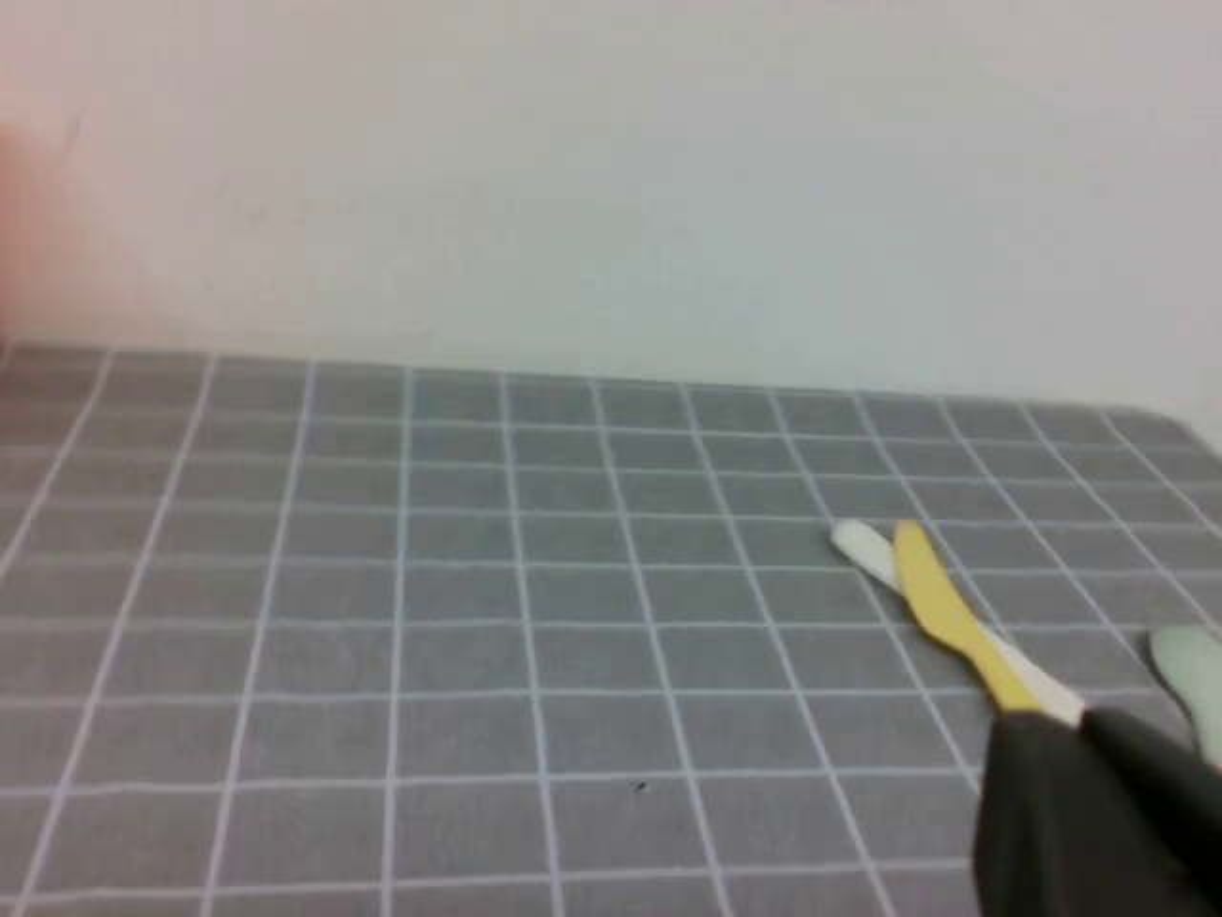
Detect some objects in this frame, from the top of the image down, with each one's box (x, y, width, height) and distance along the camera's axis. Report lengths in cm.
white plastic knife: [831, 520, 255, 208], 52.2 cm
yellow plastic knife: [894, 522, 149, 189], 49.4 cm
pale green plastic spoon: [1149, 627, 73, 141], 47.8 cm

